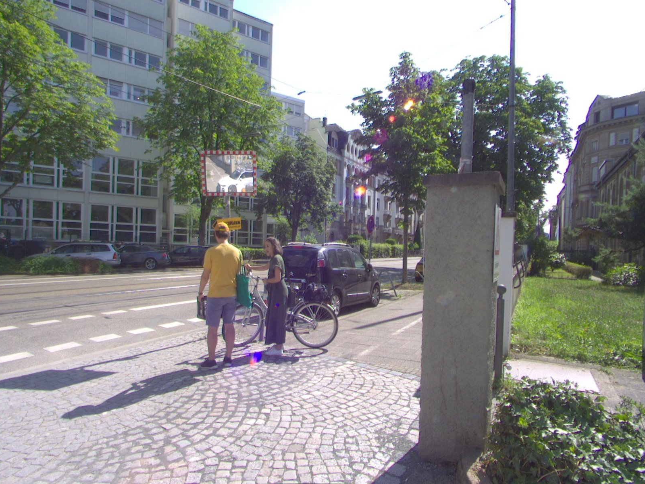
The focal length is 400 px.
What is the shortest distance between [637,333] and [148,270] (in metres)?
20.5

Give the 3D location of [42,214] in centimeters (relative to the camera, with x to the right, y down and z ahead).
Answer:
(-2337, -218, 3206)

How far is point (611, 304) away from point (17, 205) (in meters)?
38.4

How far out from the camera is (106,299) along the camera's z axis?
33.6 feet

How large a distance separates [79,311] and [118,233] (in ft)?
83.4

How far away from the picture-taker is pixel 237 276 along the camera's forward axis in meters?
4.99

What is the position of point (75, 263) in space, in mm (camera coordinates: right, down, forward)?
(-11504, 985, 17924)

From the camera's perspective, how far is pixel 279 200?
41405 millimetres

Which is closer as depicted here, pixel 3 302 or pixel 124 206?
pixel 3 302

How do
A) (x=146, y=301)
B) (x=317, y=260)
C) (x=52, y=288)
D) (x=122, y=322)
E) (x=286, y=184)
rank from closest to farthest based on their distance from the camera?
(x=122, y=322)
(x=317, y=260)
(x=146, y=301)
(x=52, y=288)
(x=286, y=184)

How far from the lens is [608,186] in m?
35.4

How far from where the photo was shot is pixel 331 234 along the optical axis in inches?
2389

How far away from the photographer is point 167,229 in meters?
38.1

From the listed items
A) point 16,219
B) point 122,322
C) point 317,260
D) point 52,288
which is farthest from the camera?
point 16,219

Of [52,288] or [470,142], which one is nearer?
[470,142]

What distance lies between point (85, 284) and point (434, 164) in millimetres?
13391

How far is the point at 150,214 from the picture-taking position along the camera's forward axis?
35.4 metres

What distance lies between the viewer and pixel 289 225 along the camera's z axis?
46.3 meters

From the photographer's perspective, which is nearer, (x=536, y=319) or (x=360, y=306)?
(x=536, y=319)

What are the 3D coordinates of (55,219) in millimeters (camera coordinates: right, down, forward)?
(-19784, -1612, 28491)

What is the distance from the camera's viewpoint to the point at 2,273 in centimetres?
1641

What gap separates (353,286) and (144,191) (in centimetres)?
3228

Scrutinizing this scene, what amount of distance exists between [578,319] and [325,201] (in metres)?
32.7
